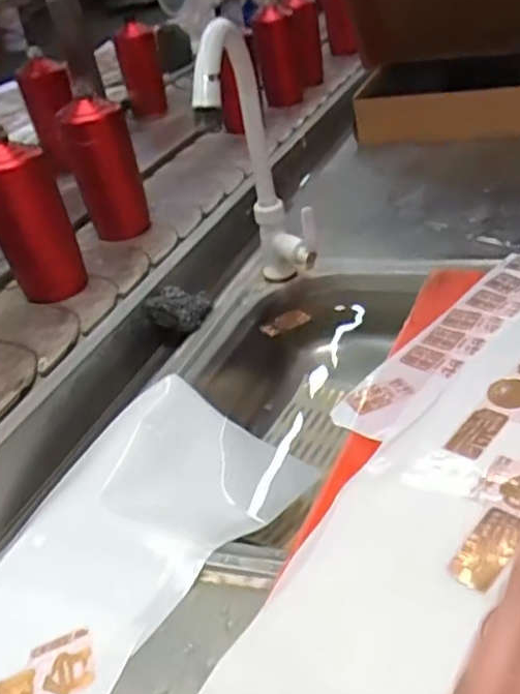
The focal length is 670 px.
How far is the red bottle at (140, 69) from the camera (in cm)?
138.5
